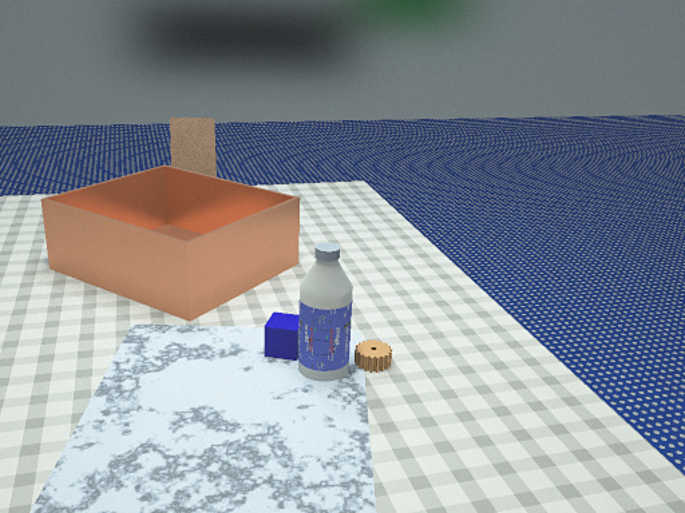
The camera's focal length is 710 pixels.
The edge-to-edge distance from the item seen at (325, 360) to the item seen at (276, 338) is 6 mm.
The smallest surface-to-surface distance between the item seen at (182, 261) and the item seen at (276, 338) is 131 mm.
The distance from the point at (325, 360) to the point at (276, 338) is 84 mm.
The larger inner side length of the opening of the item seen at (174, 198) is 299 mm.
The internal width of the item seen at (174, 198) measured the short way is 257 mm.
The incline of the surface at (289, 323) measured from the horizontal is 2°.
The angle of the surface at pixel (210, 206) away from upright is 0°.
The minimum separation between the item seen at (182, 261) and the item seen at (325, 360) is 193 mm.
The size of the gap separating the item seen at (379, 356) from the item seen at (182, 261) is 247 mm.
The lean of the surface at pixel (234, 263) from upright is 0°.
